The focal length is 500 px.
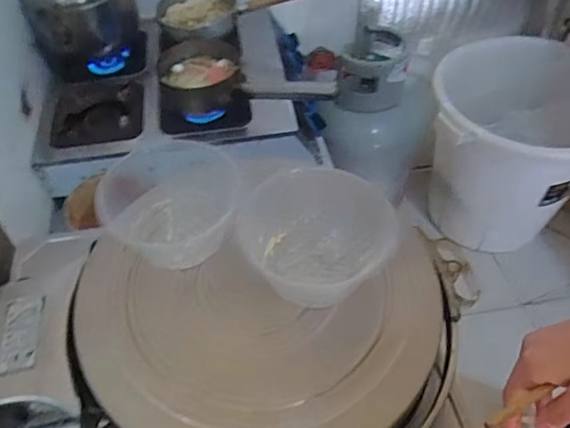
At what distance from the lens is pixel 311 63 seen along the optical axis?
1.328m

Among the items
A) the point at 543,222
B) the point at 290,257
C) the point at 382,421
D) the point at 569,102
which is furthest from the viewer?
the point at 543,222

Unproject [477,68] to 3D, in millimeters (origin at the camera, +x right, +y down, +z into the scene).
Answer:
(545, -415, 1487)

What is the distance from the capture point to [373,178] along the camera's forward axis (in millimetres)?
1454

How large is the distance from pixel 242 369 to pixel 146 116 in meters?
0.626

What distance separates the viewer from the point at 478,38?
148.9cm

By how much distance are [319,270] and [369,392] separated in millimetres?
147

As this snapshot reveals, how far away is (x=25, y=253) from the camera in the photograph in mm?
753

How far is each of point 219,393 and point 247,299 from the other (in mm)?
103

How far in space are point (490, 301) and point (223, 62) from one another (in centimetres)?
104.6

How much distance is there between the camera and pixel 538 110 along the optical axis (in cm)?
139.9

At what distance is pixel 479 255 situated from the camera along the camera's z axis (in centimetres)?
162.5

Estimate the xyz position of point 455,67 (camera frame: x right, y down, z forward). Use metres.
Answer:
(0.482, -0.416, 1.478)

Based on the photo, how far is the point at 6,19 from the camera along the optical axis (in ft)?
2.995

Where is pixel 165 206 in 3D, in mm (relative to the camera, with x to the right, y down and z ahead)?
(-157, -9, 644)

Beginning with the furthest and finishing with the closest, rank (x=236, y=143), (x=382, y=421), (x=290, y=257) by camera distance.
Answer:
(x=236, y=143)
(x=290, y=257)
(x=382, y=421)

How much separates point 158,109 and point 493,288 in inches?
44.41

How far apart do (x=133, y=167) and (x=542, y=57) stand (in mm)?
1184

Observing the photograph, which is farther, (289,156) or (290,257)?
(289,156)

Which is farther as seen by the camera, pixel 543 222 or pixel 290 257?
pixel 543 222

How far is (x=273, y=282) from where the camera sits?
21.94 inches

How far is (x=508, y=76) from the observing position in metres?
1.461
